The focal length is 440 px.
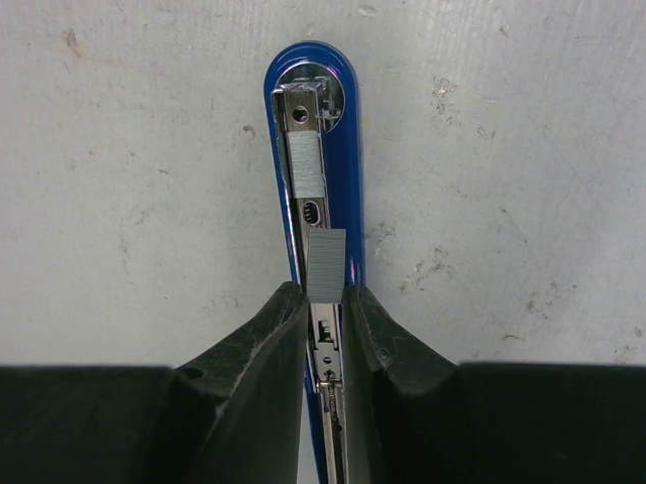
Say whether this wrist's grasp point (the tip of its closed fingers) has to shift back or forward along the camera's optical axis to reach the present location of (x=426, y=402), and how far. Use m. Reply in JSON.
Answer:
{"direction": "back", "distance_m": 0.108}

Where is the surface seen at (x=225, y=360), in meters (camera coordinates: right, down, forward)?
(-0.018, 0.022, 0.081)

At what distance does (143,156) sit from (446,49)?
13.6cm

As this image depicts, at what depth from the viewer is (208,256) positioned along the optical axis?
0.702 ft

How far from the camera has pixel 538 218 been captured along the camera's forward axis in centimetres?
18.6

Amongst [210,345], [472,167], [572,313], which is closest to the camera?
[472,167]

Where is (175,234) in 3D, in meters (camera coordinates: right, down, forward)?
(-0.071, -0.004, 0.212)

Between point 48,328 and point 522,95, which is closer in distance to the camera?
point 522,95

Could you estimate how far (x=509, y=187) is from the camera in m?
0.183

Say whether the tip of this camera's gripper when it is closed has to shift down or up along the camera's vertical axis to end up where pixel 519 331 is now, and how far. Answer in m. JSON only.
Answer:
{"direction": "down", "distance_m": 0.025}

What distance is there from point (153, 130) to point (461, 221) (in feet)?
0.461

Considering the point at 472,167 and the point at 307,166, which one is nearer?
the point at 307,166

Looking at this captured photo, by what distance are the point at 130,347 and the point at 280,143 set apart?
156 mm

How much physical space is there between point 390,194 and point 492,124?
1.95 inches

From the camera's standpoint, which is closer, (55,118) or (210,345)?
(55,118)

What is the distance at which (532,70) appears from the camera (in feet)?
0.539

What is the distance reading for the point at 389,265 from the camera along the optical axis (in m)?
0.204

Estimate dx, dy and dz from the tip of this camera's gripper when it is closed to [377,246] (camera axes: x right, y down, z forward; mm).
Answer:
(25, -16, 52)

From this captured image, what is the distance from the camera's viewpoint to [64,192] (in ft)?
0.691

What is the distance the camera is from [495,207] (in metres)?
0.187

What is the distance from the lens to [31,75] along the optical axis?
0.623ft

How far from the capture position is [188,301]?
0.743 feet

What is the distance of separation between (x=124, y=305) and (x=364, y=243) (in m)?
0.132

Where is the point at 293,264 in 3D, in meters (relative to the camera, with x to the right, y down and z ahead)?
(-0.013, 0.010, 0.197)

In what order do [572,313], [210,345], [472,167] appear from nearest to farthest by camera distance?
[472,167], [572,313], [210,345]

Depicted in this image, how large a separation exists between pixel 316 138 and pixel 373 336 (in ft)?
0.277

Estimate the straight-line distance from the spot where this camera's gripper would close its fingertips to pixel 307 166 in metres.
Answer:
0.047
